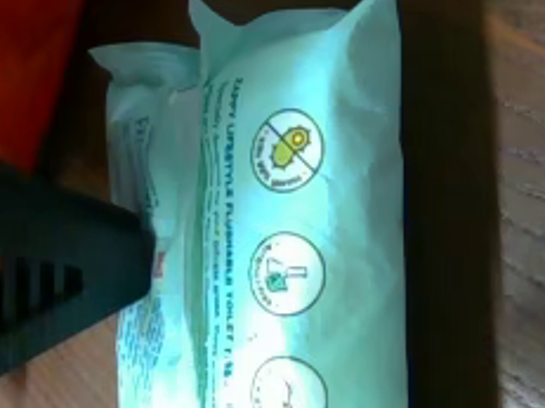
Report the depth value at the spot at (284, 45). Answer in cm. 12.6 centimetres
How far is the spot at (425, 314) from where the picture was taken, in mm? 135 millimetres
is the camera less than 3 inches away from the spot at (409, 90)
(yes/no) no
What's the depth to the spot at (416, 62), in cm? 13.9 centimetres
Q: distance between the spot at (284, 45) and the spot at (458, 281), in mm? 49 millimetres
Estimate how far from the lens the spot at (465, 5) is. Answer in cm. 13.3 centimetres
